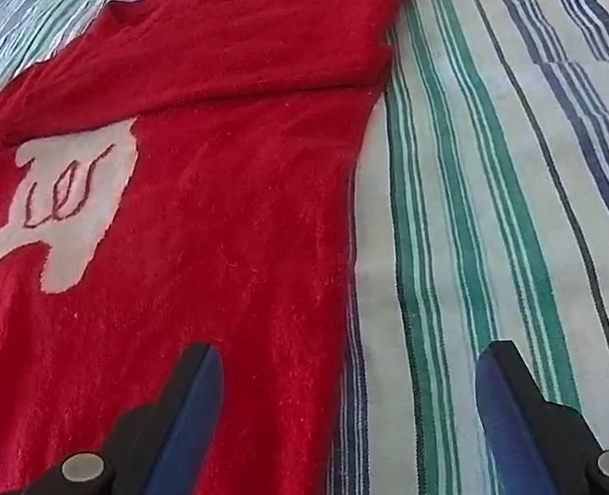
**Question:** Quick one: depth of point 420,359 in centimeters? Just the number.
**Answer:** 17.7

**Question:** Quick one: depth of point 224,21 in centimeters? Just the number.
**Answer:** 36.2

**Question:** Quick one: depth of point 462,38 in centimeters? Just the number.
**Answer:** 26.5

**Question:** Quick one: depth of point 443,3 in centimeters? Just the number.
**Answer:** 29.1

